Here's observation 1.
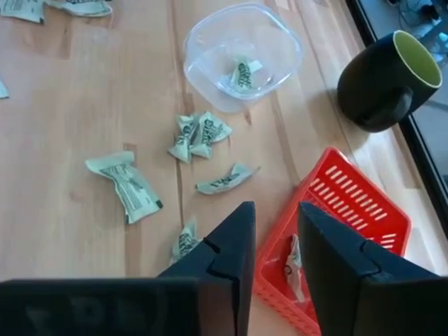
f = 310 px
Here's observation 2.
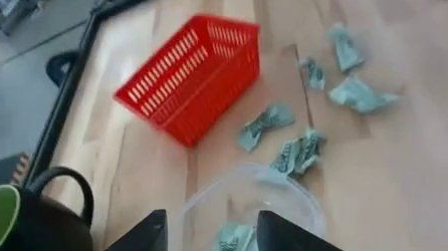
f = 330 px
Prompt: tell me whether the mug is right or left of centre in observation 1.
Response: right

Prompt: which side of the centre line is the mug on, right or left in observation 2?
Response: left

